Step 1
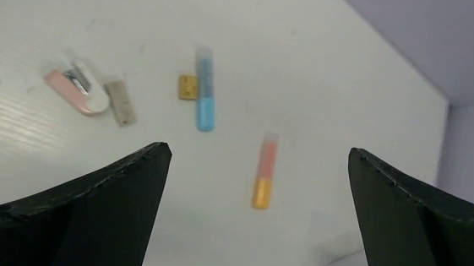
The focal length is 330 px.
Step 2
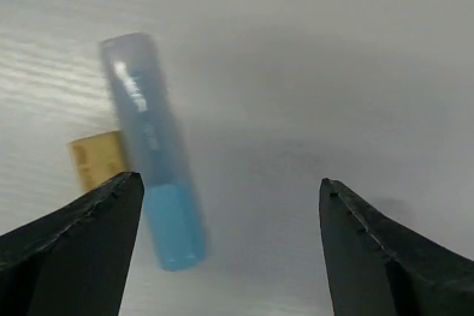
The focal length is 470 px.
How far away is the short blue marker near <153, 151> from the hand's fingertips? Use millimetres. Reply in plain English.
Right now, the short blue marker near <153, 151> is 87 mm from the gripper tips.
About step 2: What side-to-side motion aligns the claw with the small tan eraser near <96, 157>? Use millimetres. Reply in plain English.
The sideways correction needed to align the end effector with the small tan eraser near <96, 157> is 66 mm to the left.
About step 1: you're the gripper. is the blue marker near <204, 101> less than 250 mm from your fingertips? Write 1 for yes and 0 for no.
0
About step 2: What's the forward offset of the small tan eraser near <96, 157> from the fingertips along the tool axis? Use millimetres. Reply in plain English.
For the fingertips to be even with the small tan eraser near <96, 157>, the arm must advance 52 mm.
